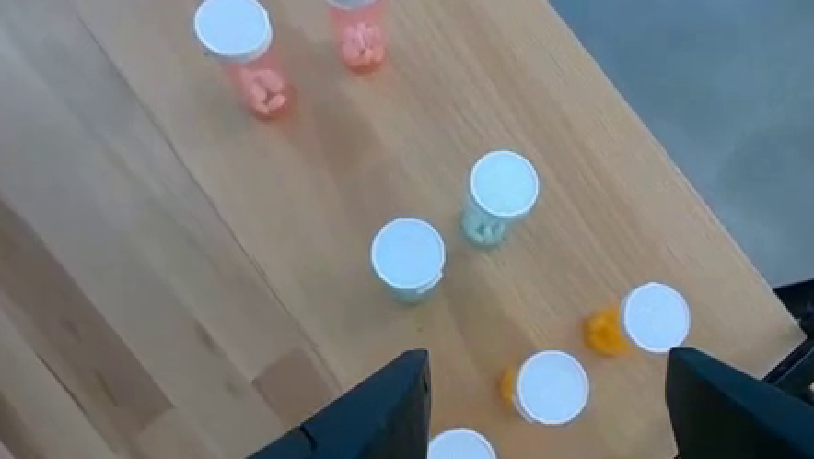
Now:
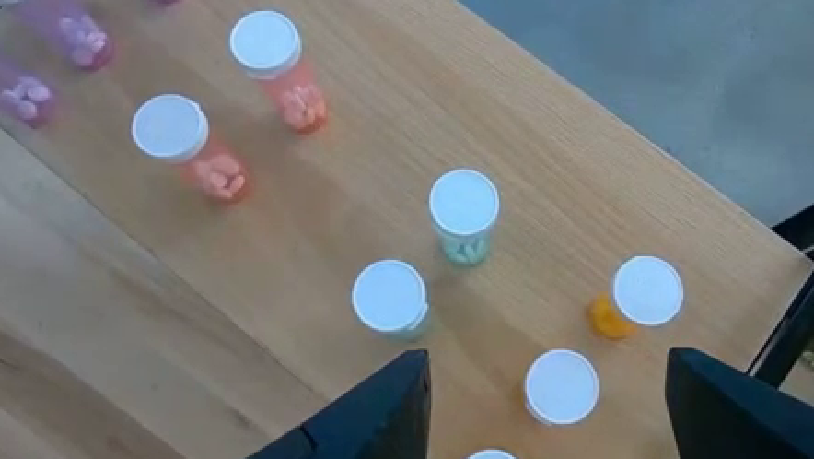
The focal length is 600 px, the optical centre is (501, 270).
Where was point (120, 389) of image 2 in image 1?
[89, 274]
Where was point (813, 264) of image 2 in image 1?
[803, 335]
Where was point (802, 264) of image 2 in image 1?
[793, 332]
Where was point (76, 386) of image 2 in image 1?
[45, 258]
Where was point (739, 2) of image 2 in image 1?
[775, 70]
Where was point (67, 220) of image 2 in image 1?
[79, 89]
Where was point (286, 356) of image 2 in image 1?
[280, 286]
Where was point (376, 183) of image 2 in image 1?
[413, 141]
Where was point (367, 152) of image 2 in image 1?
[412, 108]
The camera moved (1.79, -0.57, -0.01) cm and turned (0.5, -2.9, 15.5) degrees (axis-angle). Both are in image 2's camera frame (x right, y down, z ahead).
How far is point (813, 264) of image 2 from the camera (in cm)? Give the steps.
Match in image 1: (803, 335)
Lens distortion: small
With the camera's turn undone = (803, 335) rotated by (-0.5, 2.9, -15.5) degrees = (849, 253)
Parallax in x = 849 − 813 = 36 px
Pixels from centre = 849 − 501 = 348 px
Depth = (focal length × move right − pixels from centre × move ahead) ÷ parallax = (600 × 1.79 − 348 × (-0.01)) ÷ 36 = (1074 − (-3.48)) ÷ 36 = 1077.48 ÷ 36 = 29.9 cm
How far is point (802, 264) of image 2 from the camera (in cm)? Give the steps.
Match in image 1: (793, 332)
Lens distortion: small
With the camera's turn undone = (793, 332) rotated by (-0.5, 2.9, -15.5) degrees = (838, 252)
Parallax in x = 838 − 802 = 36 px
Pixels from centre = 838 − 501 = 337 px
Depth = (focal length × move right − pixels from centre × move ahead) ÷ parallax = (600 × 1.79 − 337 × (-0.01)) ÷ 36 = (1074 − (-3.37)) ÷ 36 = 1077.37 ÷ 36 = 29.9 cm
